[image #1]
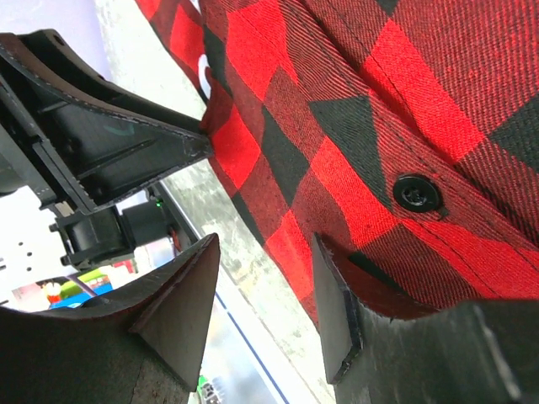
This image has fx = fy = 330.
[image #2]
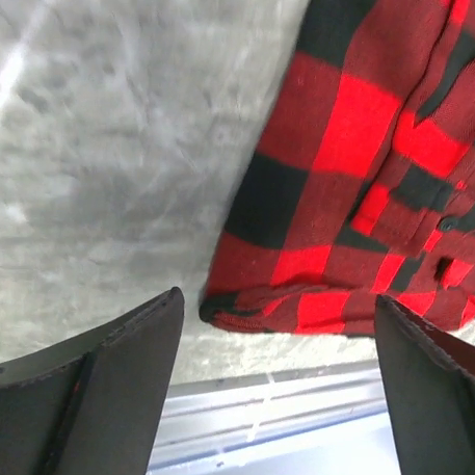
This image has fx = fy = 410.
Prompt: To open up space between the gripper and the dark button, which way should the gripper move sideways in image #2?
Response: Left

